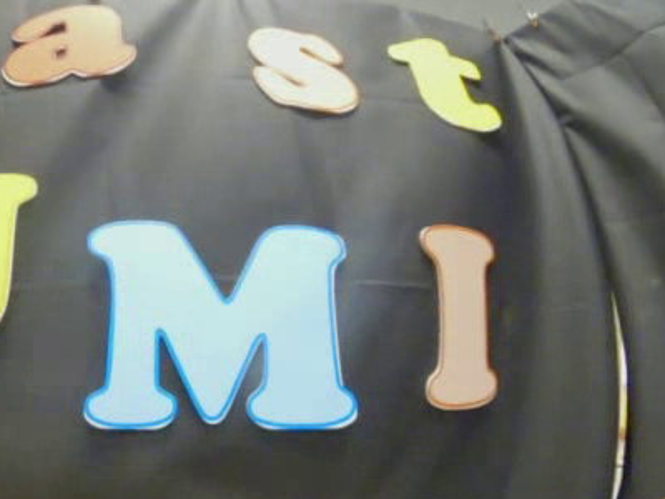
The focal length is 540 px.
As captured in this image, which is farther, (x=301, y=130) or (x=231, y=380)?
(x=301, y=130)

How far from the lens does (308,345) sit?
0.855 metres

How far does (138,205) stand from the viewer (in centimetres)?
86.2

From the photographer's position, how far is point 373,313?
0.921 meters

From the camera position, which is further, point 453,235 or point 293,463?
point 453,235

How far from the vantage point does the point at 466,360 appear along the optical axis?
0.965 m

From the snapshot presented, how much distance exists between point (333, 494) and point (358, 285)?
0.390 metres

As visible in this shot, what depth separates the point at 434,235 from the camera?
1.031 metres

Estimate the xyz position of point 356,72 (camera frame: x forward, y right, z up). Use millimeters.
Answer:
(1193, 102, 457)

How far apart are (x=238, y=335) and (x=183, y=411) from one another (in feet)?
0.526

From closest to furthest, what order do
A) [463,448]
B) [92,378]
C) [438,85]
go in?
1. [92,378]
2. [463,448]
3. [438,85]

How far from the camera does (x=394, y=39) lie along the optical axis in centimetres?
129.0

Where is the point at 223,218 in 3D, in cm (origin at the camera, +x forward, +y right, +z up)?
(91.0, -18.4, 5.9)

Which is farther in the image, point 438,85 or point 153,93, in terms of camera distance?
point 438,85

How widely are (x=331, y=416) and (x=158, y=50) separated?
86.7 cm

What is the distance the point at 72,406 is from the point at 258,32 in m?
0.994

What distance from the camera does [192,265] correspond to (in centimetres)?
82.6

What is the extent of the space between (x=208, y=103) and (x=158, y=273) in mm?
425

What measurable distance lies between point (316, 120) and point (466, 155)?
1.202 feet

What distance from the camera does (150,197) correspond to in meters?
0.876

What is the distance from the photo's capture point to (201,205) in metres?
0.905

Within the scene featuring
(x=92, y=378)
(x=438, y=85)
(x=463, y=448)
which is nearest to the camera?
(x=92, y=378)

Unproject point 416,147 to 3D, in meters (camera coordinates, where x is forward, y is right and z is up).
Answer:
(1.140, 0.200, 0.249)
